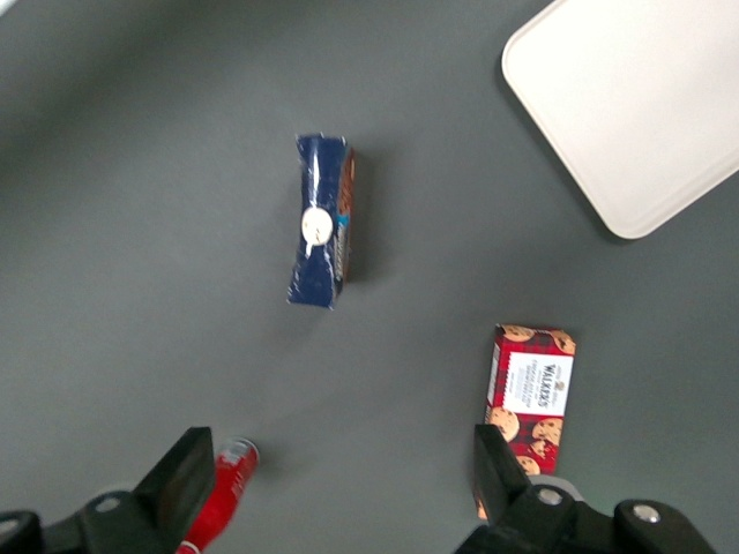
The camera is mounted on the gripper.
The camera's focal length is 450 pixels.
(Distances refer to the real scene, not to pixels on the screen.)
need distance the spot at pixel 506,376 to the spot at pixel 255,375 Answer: It comes to 11.2 inches.
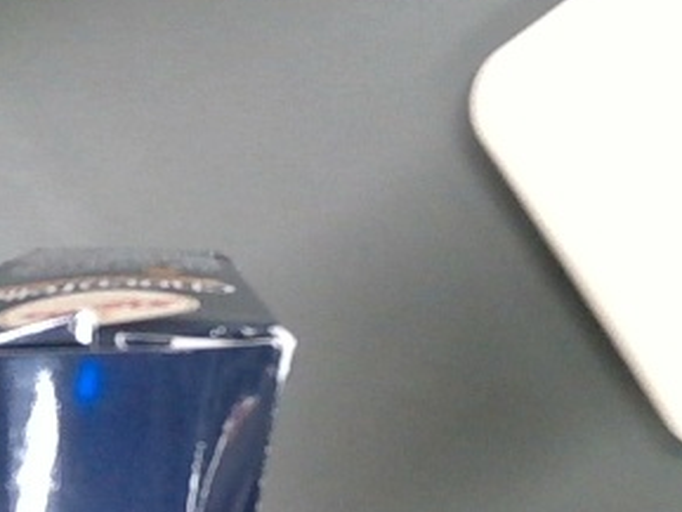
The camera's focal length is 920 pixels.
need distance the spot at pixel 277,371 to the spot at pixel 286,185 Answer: It comes to 15.1 inches.
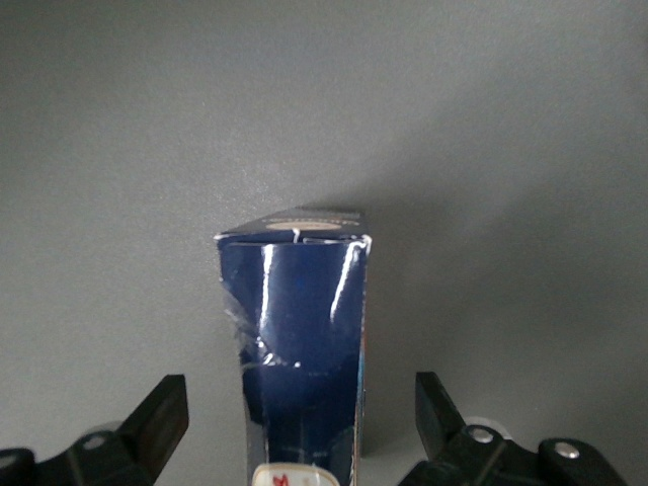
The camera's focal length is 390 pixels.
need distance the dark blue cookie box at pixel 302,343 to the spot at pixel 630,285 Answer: It comes to 7.8 inches.
